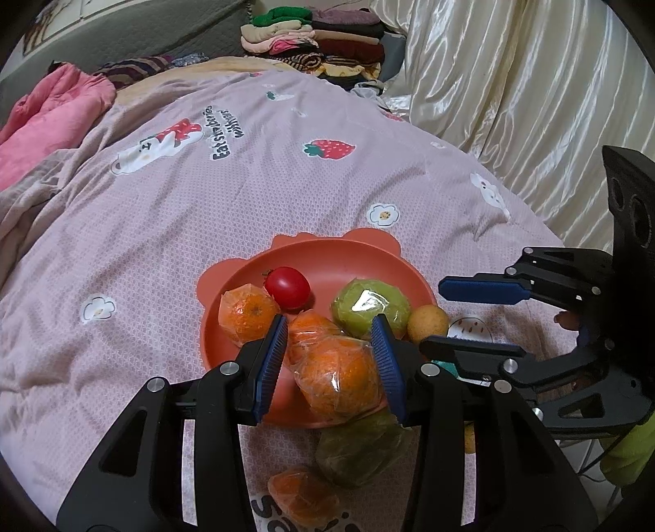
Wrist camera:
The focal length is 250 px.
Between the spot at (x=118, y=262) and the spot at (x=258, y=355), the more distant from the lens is the spot at (x=118, y=262).
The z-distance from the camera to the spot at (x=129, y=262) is 16 centimetres.
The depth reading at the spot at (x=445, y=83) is 100 centimetres.
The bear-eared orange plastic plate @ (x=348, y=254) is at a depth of 20 centimetres.
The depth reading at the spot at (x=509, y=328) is 18 centimetres.
